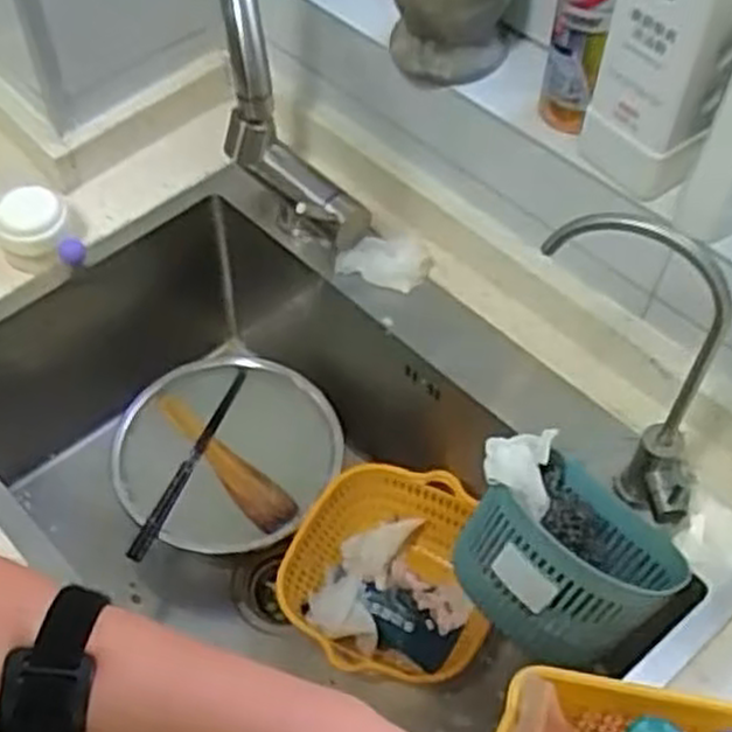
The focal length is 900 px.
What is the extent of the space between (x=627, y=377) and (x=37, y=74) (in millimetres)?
617

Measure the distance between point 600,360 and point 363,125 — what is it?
323mm

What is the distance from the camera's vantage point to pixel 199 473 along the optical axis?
2.888 ft

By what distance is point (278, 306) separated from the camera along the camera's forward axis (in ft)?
3.393

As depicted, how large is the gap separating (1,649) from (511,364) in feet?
1.862

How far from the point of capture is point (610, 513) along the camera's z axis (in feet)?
2.357

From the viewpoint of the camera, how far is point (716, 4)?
0.609m

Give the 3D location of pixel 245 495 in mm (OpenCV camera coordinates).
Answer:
(-120, 130, 865)

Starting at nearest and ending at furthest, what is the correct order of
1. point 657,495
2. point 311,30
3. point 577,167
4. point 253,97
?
point 253,97, point 657,495, point 577,167, point 311,30

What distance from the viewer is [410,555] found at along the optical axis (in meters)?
0.912

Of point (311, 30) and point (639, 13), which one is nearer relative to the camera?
point (639, 13)

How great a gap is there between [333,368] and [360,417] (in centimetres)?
6.2

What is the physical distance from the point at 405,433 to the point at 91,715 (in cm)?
61.5

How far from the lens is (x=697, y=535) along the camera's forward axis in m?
0.723

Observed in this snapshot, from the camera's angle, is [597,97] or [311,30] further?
[311,30]

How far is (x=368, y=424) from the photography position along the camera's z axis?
3.240 feet

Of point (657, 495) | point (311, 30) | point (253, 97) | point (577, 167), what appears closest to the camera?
point (253, 97)

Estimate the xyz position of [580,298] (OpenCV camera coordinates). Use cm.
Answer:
(18.1, -5.2, 81.1)

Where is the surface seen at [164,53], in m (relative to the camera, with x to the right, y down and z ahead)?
(-0.206, -0.303, 0.938)

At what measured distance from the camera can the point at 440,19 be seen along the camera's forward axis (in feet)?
2.520

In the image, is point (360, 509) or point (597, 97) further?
point (360, 509)

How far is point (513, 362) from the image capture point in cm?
83.0

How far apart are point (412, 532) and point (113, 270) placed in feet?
1.476
